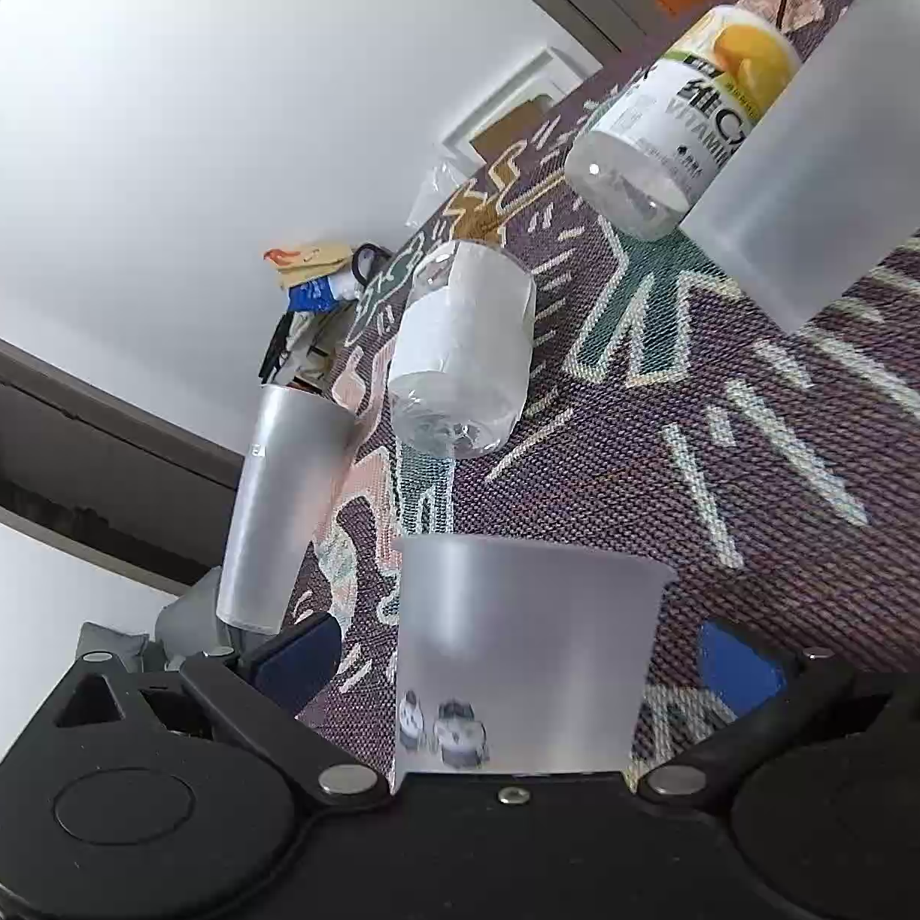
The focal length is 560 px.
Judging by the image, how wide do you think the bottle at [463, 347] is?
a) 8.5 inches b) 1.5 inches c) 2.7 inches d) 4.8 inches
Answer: c
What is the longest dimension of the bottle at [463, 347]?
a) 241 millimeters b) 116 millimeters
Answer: b
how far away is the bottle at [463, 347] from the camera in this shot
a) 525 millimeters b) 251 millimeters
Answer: b
